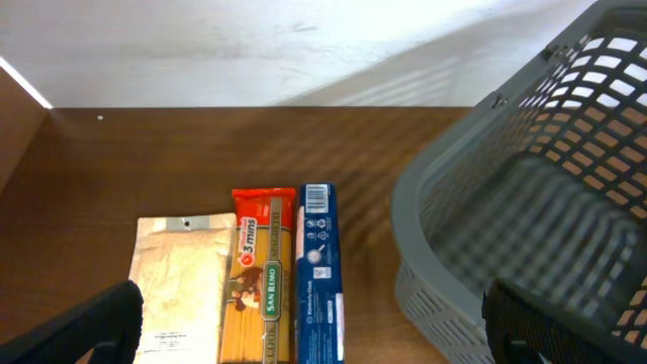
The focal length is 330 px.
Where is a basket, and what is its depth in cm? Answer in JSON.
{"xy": [520, 201], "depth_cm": 51.9}
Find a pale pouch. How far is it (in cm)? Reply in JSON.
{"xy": [183, 246], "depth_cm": 48.8}
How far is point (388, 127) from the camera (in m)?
0.632
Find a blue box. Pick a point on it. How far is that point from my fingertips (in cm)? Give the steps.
Where the fingertips would meet: pixel (322, 299), depth ~ 9.5 cm
Blue box: pixel (319, 297), depth ~ 40.0 cm
Ahead = object depth - fingertip depth = 40.0 - 9.5 = 30.5 cm
Right of the fingertips ~ -0.6 cm
Down from the fingertips ~ 10.6 cm
Distance = sqrt(ahead**2 + right**2 + down**2) = sqrt(30.5**2 + (-0.6)**2 + 10.6**2) = 32.3 cm
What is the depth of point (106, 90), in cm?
62.0
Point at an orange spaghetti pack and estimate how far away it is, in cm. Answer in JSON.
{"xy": [257, 286], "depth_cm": 44.7}
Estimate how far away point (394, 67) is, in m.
0.581
